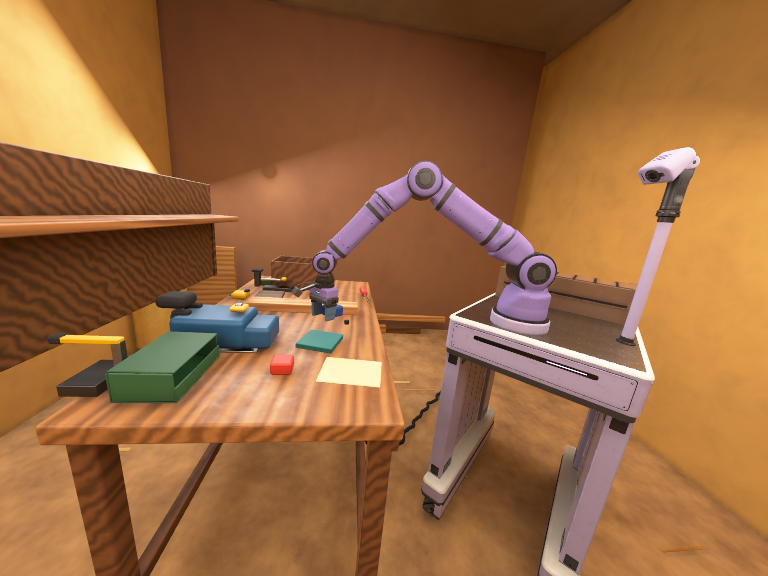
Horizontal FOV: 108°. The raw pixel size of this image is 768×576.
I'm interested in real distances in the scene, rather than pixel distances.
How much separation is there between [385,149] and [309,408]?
108.74 inches

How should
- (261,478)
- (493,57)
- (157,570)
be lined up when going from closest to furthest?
(157,570) < (261,478) < (493,57)

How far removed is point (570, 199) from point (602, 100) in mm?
776

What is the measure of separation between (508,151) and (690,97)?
4.710 feet

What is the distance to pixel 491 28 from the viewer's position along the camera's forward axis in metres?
2.516

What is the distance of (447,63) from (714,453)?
11.413 ft

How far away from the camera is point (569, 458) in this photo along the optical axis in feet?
4.571

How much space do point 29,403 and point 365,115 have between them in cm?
318.1

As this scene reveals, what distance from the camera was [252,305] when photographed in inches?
49.00

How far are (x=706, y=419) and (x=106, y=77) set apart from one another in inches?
168.42

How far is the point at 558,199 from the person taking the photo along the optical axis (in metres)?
2.704

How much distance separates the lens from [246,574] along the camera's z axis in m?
1.001

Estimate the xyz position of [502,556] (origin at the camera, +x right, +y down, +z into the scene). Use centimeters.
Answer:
(47.8, 108.3, 112.8)

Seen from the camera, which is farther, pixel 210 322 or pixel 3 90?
pixel 3 90

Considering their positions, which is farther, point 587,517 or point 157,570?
point 157,570

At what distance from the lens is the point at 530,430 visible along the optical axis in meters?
1.853

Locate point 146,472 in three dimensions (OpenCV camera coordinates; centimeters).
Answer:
(-113.3, 88.0, 133.4)

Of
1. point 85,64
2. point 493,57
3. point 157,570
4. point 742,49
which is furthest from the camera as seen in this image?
point 493,57

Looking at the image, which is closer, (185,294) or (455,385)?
(185,294)

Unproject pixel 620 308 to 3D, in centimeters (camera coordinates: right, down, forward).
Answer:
(92.4, 8.0, 109.2)

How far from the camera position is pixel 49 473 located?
1.287 m

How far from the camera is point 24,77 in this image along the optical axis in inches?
57.27

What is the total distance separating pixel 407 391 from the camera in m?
2.147
